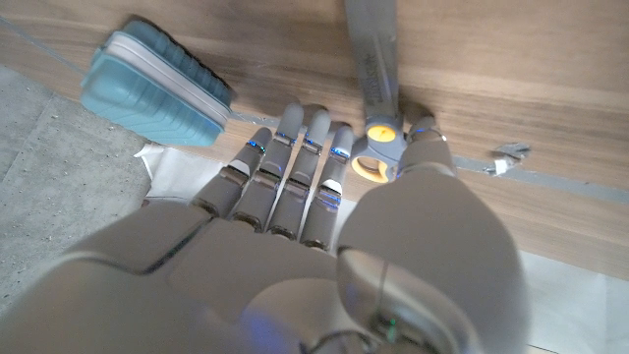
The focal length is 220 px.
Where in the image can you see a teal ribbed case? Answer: 155,87
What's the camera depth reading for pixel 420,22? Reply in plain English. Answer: The depth of pixel 420,22 is 82 millimetres.
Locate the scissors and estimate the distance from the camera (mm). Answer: 373,89, 108 millimetres
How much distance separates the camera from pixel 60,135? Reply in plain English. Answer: The distance between the lens and pixel 60,135 is 420 millimetres.
